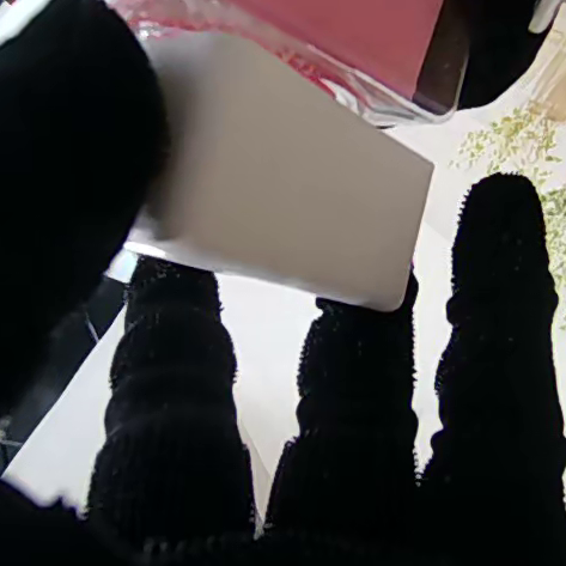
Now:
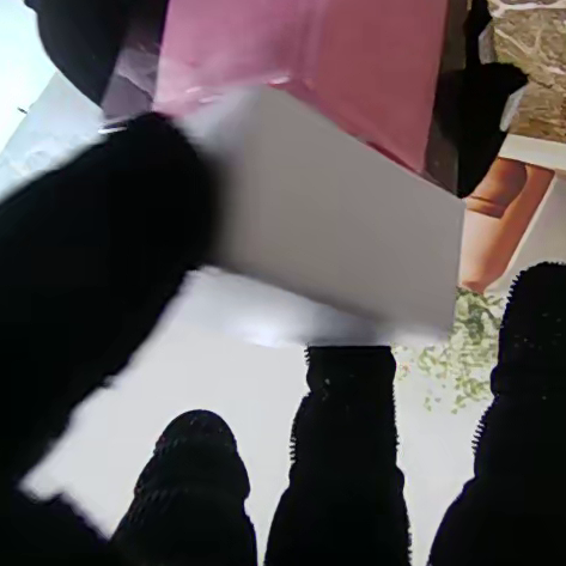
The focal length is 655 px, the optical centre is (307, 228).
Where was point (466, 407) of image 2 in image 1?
out of view
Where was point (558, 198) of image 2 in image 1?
out of view
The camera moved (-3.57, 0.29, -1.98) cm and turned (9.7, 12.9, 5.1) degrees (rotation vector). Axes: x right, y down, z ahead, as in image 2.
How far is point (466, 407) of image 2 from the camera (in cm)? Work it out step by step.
Same point in image 1: out of view, so can't triangulate
Depth ≈ 64.2 cm
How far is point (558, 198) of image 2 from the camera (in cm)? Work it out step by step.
Same point in image 1: out of view, so can't triangulate
Depth ≈ 69.1 cm
